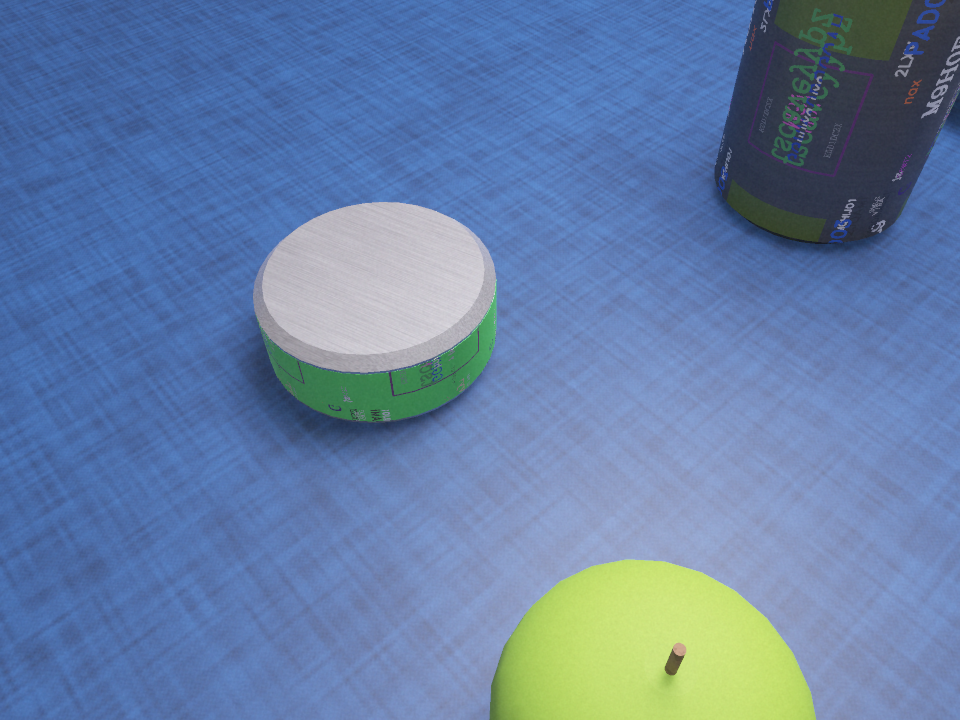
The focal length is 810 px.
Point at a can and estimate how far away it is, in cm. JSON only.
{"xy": [377, 311], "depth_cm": 26.9}
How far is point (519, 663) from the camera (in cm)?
17.3
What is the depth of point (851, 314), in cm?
31.2
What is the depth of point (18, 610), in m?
0.239
